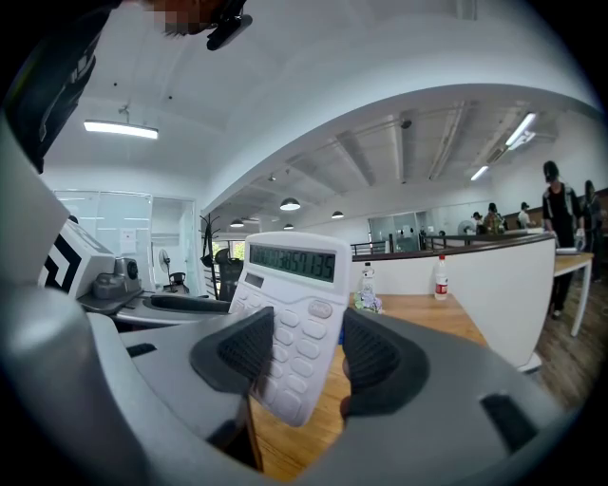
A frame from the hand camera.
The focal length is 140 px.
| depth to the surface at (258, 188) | 450.3 centimetres |
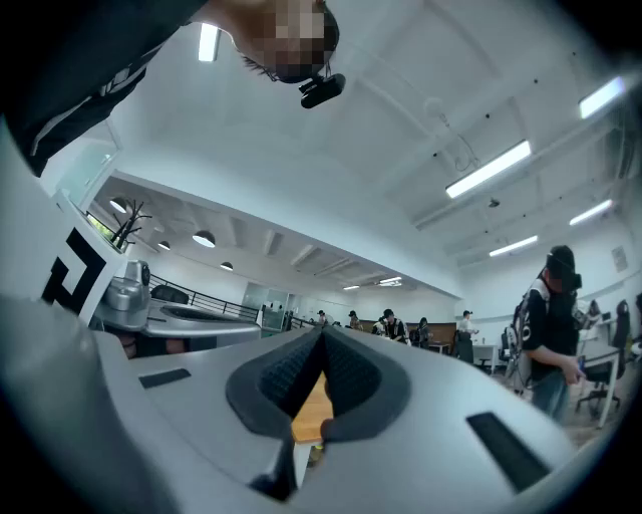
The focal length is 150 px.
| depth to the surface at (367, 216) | 239.4 centimetres |
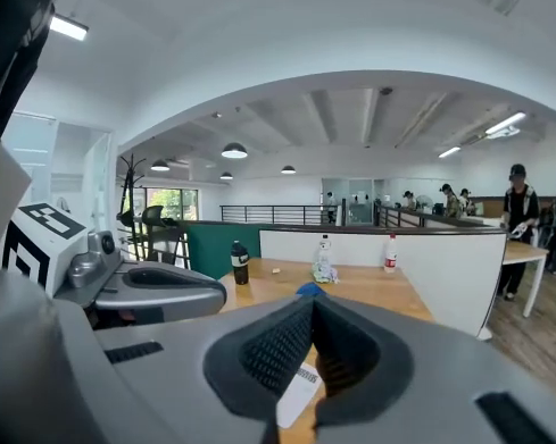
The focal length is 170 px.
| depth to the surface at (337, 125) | 443.7 centimetres |
